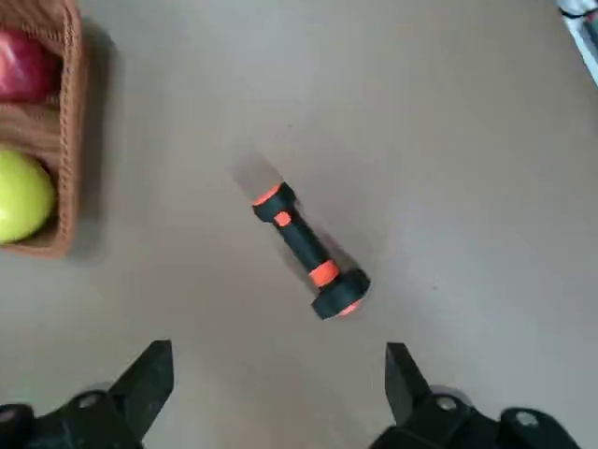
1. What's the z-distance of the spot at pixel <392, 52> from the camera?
approximately 0.430 m
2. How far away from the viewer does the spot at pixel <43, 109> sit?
approximately 0.438 m
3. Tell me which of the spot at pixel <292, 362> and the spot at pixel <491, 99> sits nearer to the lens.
the spot at pixel <491, 99>
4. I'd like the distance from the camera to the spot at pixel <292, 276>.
approximately 0.499 m
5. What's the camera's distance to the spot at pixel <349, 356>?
approximately 0.526 m
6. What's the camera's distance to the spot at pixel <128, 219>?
approximately 0.479 m
